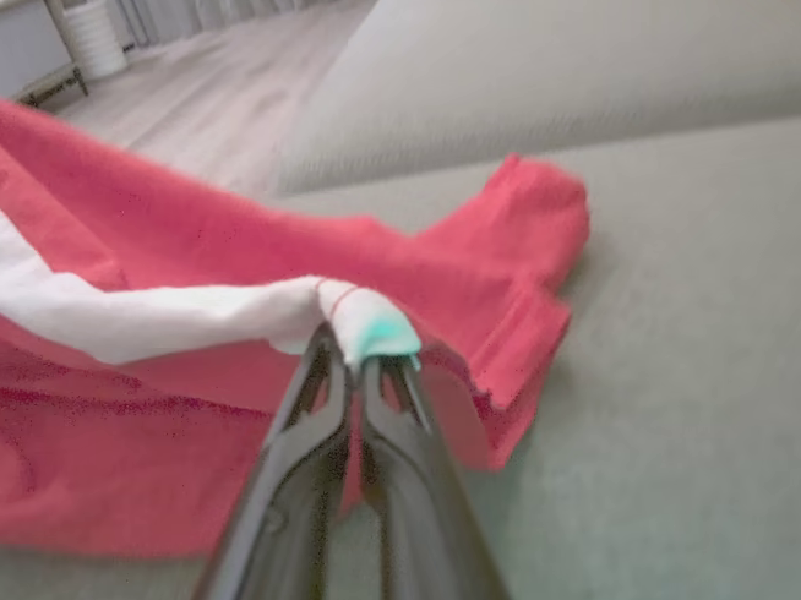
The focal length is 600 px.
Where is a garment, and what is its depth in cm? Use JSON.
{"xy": [61, 299], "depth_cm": 14.7}
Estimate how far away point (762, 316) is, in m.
0.199
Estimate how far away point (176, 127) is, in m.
2.040
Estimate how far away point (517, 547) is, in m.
0.156
